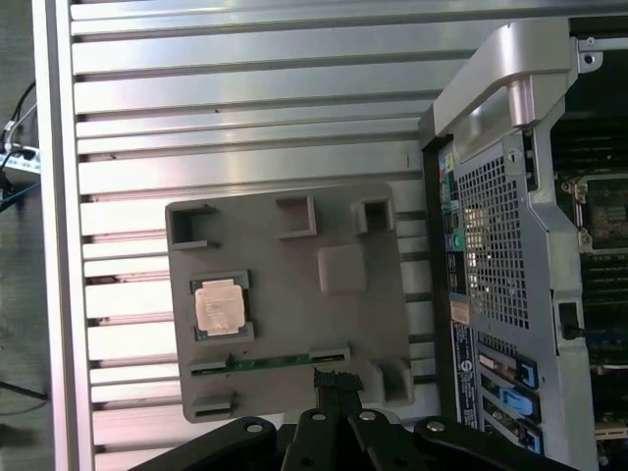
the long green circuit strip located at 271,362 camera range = 36.2 cm.
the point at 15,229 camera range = 118.6 cm.
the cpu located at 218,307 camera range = 35.0 cm.
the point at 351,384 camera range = 14.5 cm.
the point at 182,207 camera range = 33.5 cm.
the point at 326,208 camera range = 37.2 cm.
